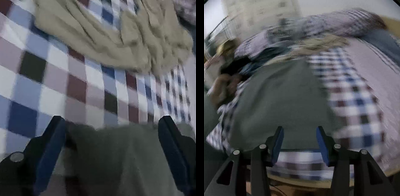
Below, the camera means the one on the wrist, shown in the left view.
> What distance is the crumpled beige garment at (112, 32) from the camera at? [inches]
That's 9.8 inches.
> Could you estimate how far the spot at (188, 7) is from the camera? [inches]
Roughly 27.9 inches from the viewpoint.
> How far is the spot at (110, 104) from me, looking through this camera? [inches]
Close to 8.5 inches.
> please estimate depth for the spot at (45, 181)
[inches]
It's 3.1 inches away.
